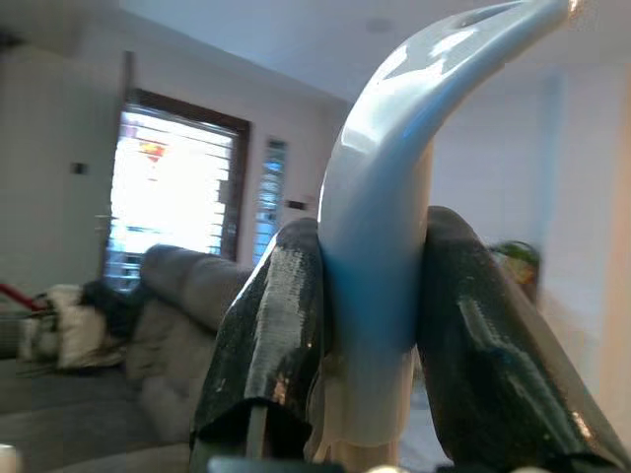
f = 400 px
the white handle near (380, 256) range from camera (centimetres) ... 7.1
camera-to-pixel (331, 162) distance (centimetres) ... 7.6
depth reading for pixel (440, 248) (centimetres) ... 7.0
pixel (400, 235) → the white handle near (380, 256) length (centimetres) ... 0.5
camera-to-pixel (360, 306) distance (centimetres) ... 7.7
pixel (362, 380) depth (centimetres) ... 8.7
